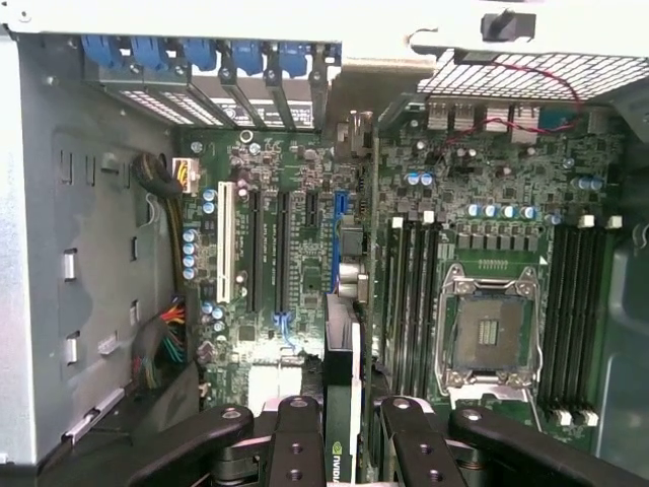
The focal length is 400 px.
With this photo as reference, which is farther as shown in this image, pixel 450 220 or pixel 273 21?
pixel 450 220

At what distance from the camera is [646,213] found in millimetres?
269

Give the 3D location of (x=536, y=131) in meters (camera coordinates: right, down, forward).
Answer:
(0.138, -0.076, 0.257)

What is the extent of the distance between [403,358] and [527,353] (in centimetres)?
9.6

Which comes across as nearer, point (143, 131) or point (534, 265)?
point (143, 131)

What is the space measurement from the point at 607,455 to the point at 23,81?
1.375 ft

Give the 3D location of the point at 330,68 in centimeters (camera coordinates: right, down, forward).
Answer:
(0.3, -8.0, 17.8)

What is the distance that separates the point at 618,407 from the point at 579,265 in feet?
0.352

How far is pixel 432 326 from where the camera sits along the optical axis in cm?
30.1

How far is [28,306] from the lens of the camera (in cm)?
15.2

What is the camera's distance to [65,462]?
16.5cm

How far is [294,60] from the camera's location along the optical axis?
0.548 feet

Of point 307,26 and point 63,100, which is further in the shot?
point 63,100

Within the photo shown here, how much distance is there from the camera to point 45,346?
0.530ft

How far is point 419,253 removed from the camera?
293 millimetres

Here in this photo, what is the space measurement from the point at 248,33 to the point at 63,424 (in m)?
0.179

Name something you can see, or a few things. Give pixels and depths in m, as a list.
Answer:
- gpu (342, 405): 0.123 m
- bare CPU socket (488, 330): 0.302 m

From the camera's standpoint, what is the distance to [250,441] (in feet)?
0.307
